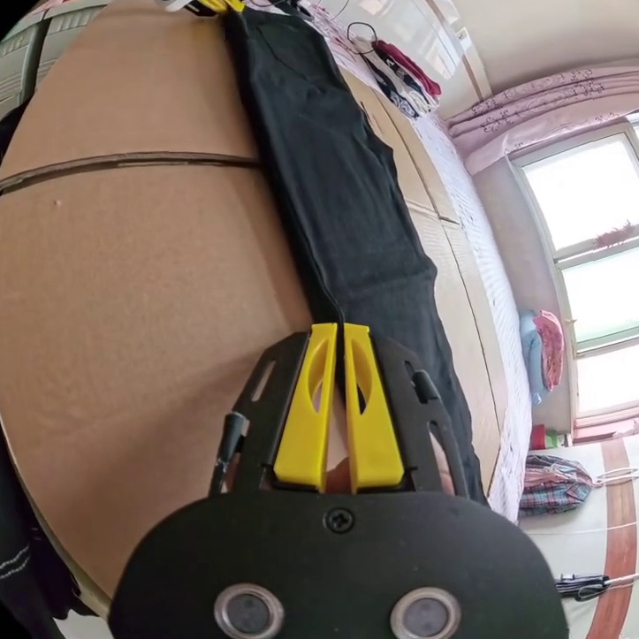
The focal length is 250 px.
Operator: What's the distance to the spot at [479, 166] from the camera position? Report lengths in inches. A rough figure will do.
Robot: 79 inches
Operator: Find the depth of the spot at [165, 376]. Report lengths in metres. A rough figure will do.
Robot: 0.15 metres
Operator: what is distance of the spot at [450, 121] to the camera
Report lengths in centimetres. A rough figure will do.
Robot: 193 centimetres
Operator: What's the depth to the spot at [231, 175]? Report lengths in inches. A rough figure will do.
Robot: 9 inches
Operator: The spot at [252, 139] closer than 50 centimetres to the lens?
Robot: Yes
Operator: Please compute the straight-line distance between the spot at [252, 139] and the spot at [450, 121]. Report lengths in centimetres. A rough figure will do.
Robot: 293 centimetres
